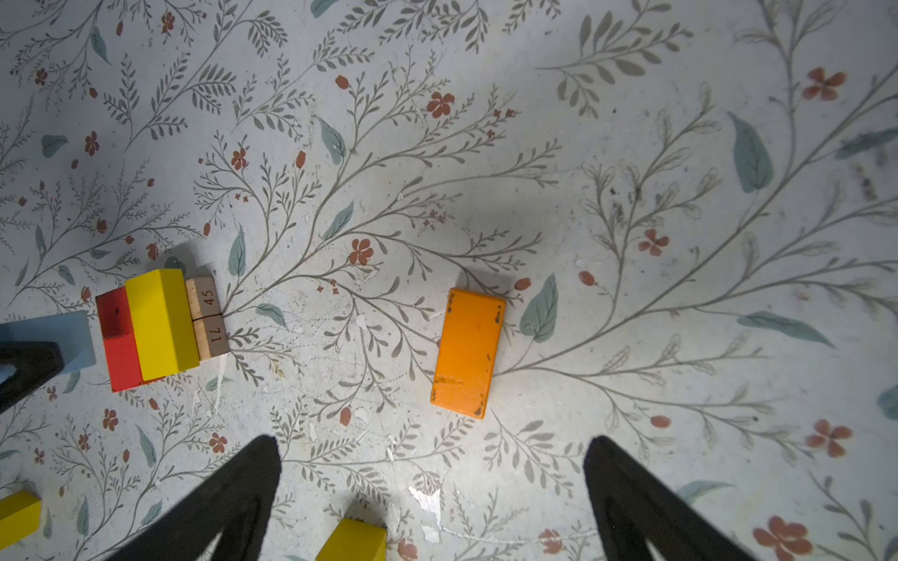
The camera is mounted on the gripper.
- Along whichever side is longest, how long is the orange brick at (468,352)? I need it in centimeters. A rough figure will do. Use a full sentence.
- Measured along its longest side, the orange brick at (468,352) is about 6 cm.
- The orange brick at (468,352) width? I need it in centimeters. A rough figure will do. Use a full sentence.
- The real-world width of the orange brick at (468,352) is close to 3 cm.
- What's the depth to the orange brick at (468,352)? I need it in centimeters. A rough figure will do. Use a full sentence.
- From the viewpoint of this photo, the orange brick at (468,352) is 16 cm away.
